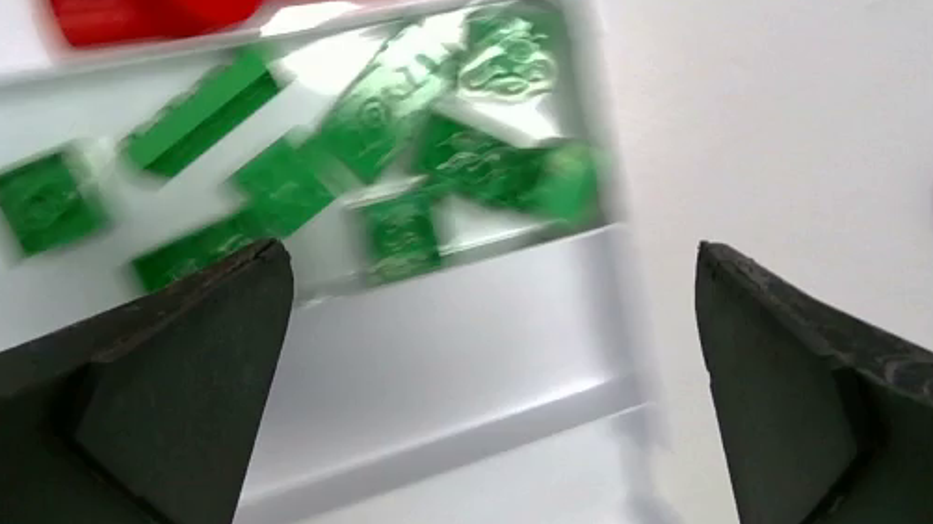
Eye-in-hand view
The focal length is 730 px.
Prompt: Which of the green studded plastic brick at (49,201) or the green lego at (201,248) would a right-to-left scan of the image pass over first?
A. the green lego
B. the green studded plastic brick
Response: A

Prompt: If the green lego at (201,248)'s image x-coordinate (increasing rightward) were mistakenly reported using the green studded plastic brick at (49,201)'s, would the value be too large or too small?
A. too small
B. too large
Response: A

